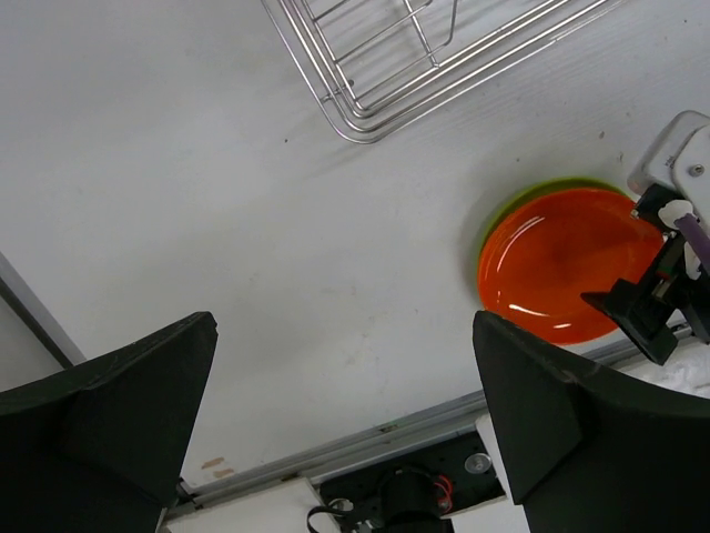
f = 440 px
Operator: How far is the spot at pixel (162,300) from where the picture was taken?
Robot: 0.417 metres
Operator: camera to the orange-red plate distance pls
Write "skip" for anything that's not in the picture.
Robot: 0.393 metres
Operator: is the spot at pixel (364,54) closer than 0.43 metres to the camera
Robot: yes
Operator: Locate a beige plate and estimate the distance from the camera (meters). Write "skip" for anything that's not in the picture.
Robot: skip
